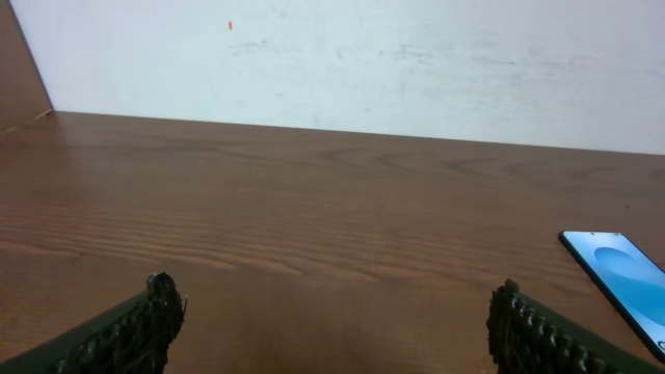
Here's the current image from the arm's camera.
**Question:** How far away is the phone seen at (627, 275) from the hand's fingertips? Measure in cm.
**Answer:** About 37.9 centimetres.

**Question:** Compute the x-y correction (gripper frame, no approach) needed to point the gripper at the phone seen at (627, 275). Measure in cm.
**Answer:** 29.0 centimetres to the right, 15.4 centimetres down.

